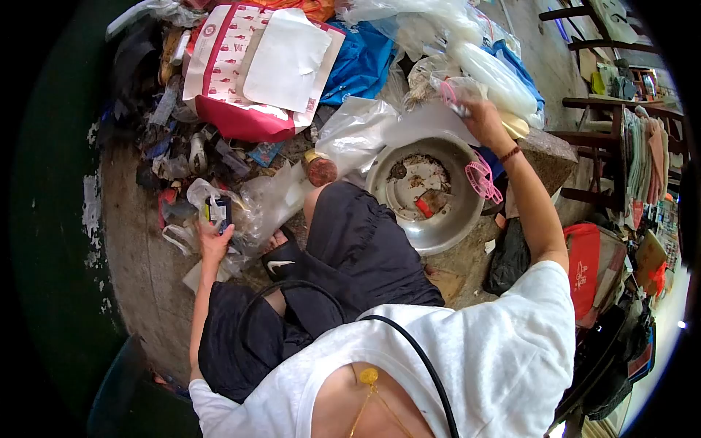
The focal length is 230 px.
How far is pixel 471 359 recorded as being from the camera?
14.6 cm

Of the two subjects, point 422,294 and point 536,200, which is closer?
point 536,200

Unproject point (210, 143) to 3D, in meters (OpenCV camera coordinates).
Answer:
(-0.389, -0.200, 0.502)

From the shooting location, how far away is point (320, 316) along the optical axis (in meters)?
0.281

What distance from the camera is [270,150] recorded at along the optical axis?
0.540 metres

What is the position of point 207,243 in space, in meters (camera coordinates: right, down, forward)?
(-0.309, 0.057, 0.408)

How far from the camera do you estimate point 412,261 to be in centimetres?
38.2

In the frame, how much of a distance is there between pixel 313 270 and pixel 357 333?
0.349 ft

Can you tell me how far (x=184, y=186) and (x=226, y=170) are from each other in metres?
0.149

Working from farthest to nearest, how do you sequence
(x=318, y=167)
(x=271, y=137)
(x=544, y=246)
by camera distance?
(x=318, y=167) → (x=271, y=137) → (x=544, y=246)

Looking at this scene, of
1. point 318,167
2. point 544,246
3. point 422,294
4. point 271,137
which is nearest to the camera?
point 544,246

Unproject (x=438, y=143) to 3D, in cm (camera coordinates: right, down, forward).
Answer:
(21.0, -18.0, 50.2)

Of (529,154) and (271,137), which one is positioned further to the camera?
(529,154)

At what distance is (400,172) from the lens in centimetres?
60.2

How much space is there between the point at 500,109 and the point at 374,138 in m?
0.375

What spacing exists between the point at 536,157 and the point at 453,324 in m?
0.616

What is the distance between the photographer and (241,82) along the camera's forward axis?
373 millimetres

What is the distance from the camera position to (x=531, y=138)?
486 mm

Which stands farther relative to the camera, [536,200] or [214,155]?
[214,155]

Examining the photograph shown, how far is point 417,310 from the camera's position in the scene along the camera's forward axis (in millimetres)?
249

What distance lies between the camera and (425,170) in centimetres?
60.2

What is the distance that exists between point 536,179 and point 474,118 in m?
0.145

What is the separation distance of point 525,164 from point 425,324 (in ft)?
0.932
